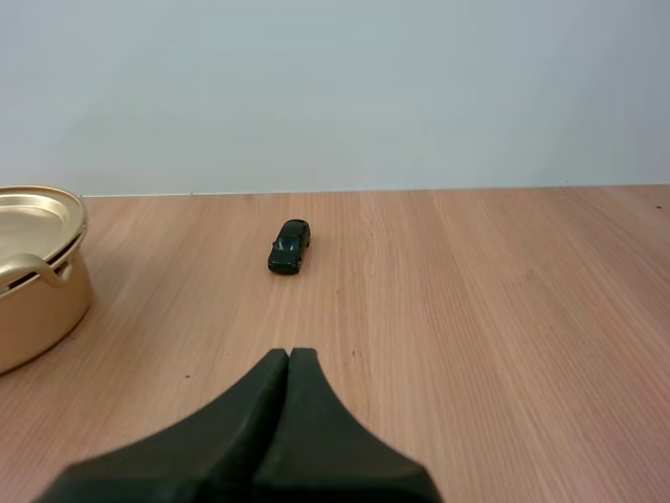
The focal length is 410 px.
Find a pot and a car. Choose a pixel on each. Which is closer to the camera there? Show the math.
Pot: at (45, 283), depth ≈ 26.0 cm
Car: at (285, 261), depth ≈ 35.1 cm
Depths: 26.0 < 35.1
Answer: pot
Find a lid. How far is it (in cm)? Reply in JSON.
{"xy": [43, 219], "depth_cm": 31.4}
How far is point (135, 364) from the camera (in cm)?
28.0
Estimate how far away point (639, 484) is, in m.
0.207
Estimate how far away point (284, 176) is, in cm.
47.7
